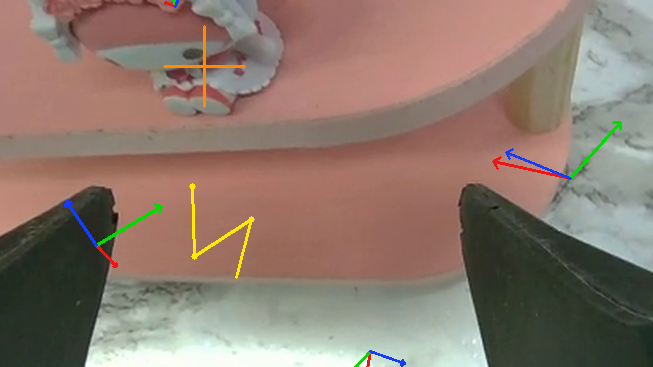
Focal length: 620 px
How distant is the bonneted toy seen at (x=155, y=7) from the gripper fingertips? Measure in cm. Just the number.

5.5

